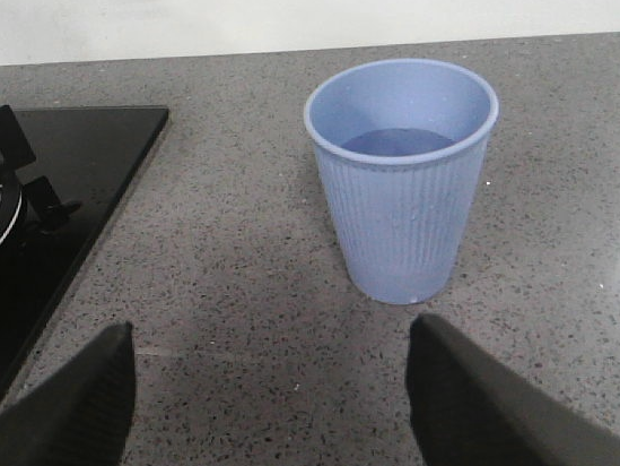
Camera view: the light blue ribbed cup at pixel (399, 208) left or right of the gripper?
Right

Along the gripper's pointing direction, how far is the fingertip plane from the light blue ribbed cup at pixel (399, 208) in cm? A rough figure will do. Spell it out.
Twelve centimetres

